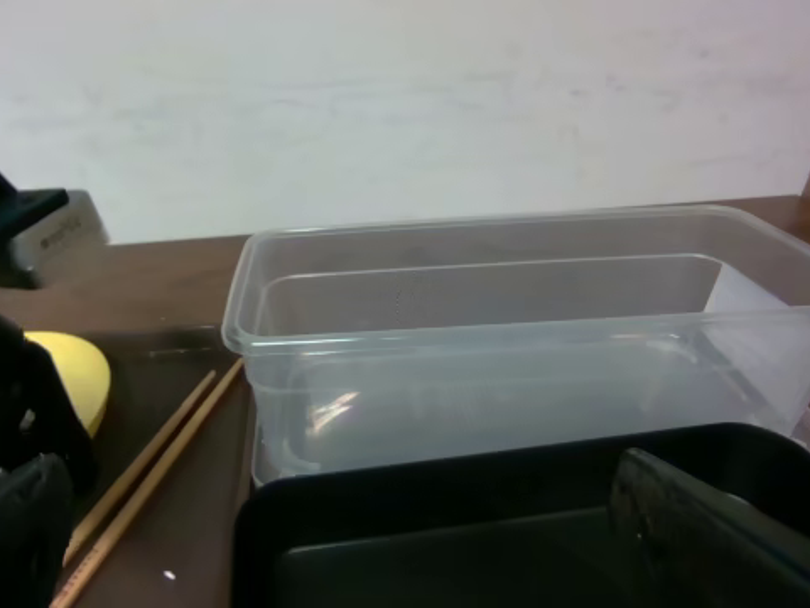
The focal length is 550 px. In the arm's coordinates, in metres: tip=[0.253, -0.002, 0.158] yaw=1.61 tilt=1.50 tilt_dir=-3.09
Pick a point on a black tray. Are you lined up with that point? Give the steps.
Black tray: at (473, 524)
Going straight down, the gripper lands: below the image
Gap right in the image ≈ 0.057 m
Gap up in the image ≈ 0.120 m
Image right, in the arm's axes = (cos(yaw), sin(yaw)) = (cos(1.61), sin(1.61)) = (-0.039, 0.999)
Image up, in the arm's axes = (-sin(yaw), cos(yaw)) = (-0.999, -0.039)
Move = gap right * image right + gap up * image up = 0.057 * (-0.039, 0.999) + 0.120 * (-0.999, -0.039) = (-0.122, 0.052) m
Goal = tip + move = (0.253, -0.002) + (-0.122, 0.052) = (0.131, 0.050) m
Distance to move = sqrt((-0.122)^2 + 0.052^2) = 0.133 m
Lined up (within 0.02 m)? 0.133 >= 0.02, so no
